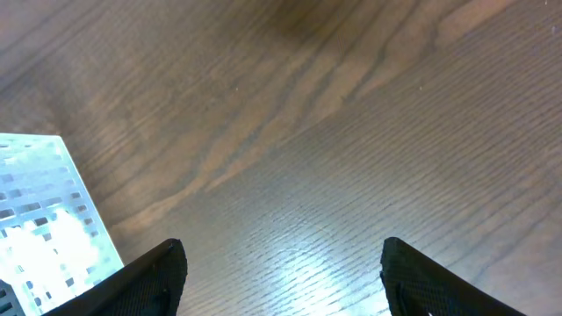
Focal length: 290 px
- Let me check the distance from the spot at (479,45) to the spot at (416,149).
A: 12.2 centimeters B: 8.7 centimeters C: 17.2 centimeters D: 24.2 centimeters
- B: 8.7 centimeters
- Estimate the camera's range to the spot at (479,45).
A: 11.0 centimeters B: 20.6 centimeters C: 38.3 centimeters
- B: 20.6 centimeters
- How far away does the spot at (410,46) sit from the point where this was shot?
A: 21.4 centimeters B: 12.6 centimeters
- A: 21.4 centimeters
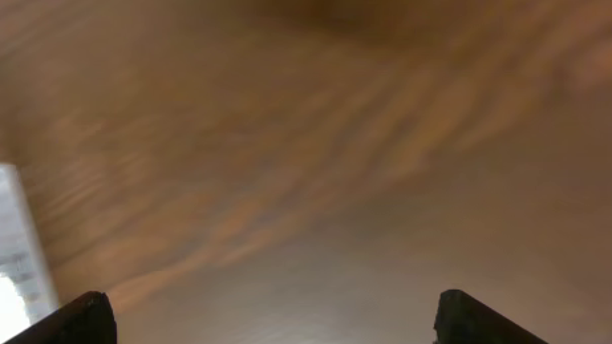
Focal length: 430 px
- Let me check the distance from the spot at (596,93) to the spot at (256,190).
A: 91.6 centimeters B: 41.9 centimeters C: 19.1 centimeters D: 8.7 centimeters
- C: 19.1 centimeters
- Estimate the camera's range to the spot at (262,17).
A: 14.3 centimeters B: 4.3 centimeters C: 26.0 centimeters D: 7.8 centimeters
- C: 26.0 centimeters
- How far away does the spot at (207,128) sit from the point where this was shot?
A: 55.0 centimeters B: 26.4 centimeters
- B: 26.4 centimeters
